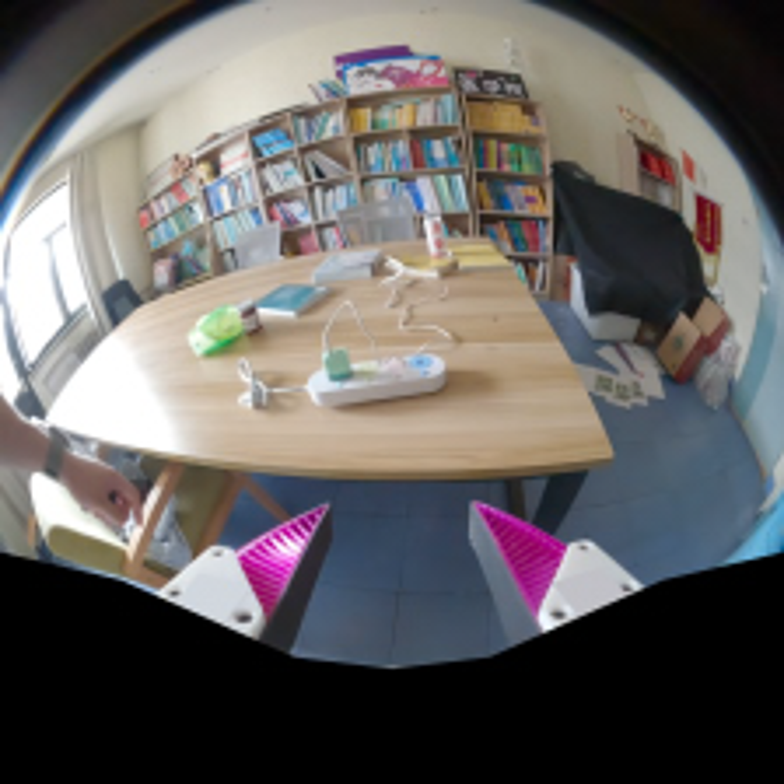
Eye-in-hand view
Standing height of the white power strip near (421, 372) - 1.6 inches
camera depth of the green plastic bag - 29.6 inches
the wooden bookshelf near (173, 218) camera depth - 82.4 inches
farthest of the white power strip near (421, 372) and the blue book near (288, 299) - the blue book
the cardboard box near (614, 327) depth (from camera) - 65.4 inches
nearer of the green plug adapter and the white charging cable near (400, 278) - the green plug adapter
